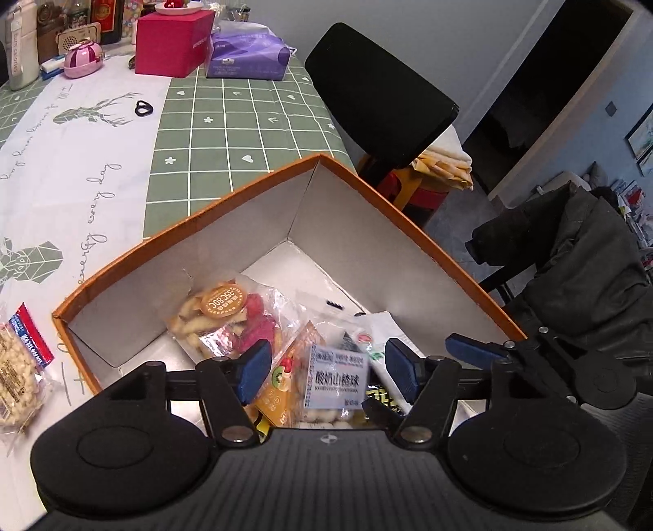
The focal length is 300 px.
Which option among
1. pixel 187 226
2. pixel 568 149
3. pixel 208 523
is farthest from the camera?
pixel 568 149

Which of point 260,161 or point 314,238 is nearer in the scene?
point 314,238

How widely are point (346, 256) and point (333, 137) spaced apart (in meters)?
0.258

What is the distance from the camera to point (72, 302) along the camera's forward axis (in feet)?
0.347

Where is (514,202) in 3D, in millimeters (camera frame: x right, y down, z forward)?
(1420, -538, 1968)

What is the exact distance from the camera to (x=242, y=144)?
36.7cm

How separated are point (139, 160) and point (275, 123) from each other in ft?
0.686

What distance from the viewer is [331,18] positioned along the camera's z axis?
0.630 metres

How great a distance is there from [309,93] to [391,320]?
1.511 feet

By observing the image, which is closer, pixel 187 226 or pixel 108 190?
pixel 187 226

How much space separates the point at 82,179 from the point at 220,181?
176 mm

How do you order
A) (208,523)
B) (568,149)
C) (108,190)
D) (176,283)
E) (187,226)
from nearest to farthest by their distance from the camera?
1. (208,523)
2. (187,226)
3. (176,283)
4. (108,190)
5. (568,149)

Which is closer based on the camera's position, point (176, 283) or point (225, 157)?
point (176, 283)

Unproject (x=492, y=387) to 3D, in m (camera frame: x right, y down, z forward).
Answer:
(0.049, 0.034, 0.077)

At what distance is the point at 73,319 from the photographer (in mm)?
110

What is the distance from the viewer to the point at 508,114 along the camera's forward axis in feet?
6.272

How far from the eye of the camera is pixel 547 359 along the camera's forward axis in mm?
137

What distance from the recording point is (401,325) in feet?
0.909

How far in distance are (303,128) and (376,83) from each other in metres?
0.204

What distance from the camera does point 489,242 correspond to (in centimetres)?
68.2

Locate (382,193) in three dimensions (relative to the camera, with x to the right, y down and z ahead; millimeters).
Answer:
(168, -244, 903)

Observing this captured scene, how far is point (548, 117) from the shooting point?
150.3 cm

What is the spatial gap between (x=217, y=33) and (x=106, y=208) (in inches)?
15.44
